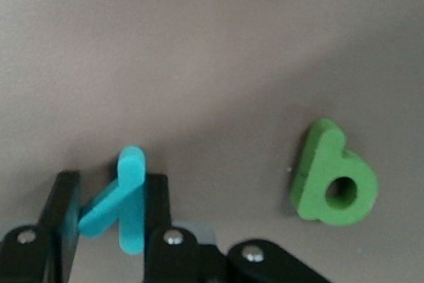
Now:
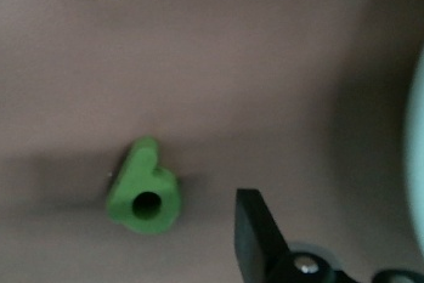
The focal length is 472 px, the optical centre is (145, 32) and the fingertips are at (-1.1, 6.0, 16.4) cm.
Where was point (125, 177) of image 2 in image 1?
[313, 166]
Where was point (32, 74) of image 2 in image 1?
[189, 78]
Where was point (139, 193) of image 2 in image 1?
[331, 181]
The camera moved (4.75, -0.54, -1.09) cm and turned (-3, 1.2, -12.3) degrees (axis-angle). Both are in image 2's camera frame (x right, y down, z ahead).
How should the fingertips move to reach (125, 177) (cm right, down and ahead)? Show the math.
Same point in image 1: (313, 166)
Lens distortion: small
With the camera's turn undone = (313, 166) rotated by (3, -1.2, 12.3) degrees = (271, 170)
Shift in x = 271 - 125 = 146 px
Pixels from centre = 271 - 145 = 126 px
Depth = (focal length × move right - pixels from centre × move ahead) / shift = (472 × 4.75 - 126 × (-1.09)) / 146 = (2242 - (-137.34)) / 146 = 2379.34 / 146 = 16.3 cm
Right of the camera = (x - centre x) × depth / focal length = (125 - 145) × 16.3 / 472 = -0.7 cm
Down from the camera = (y - centre y) × depth / focal length = (177 - 32) × 16.3 / 472 = 5.0 cm
From the fingertips = (right, down, depth) - fingertips = (-0.7, 5.0, 16.3) - (-1.1, 6.0, 16.4) = (0.4, -1.0, -0.1) cm
Between the fingers? yes
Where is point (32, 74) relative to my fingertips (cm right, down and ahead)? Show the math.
Same point in image 1: (189, 78)
Lens distortion: small
With the camera's turn undone = (189, 78) rotated by (3, -1.2, 12.3) degrees = (171, 60)
Shift in x = 171 - 32 = 139 px
Pixels from centre = 171 - 145 = 26 px
Depth = (focal length × move right - pixels from centre × move ahead) / shift = (472 × 4.75 - 26 × (-1.09)) / 139 = (2242 - (-28.34)) / 139 = 2270.34 / 139 = 16.3 cm
Right of the camera = (x - centre x) × depth / focal length = (32 - 145) × 16.3 / 472 = -3.9 cm
Down from the camera = (y - centre y) × depth / focal length = (74 - 32) × 16.3 / 472 = 1.5 cm
From the fingertips = (right, down, depth) - fingertips = (-3.9, 1.5, 16.3) - (-1.1, 6.0, 16.4) = (-2.8, -4.5, -0.1) cm
Between the fingers? no
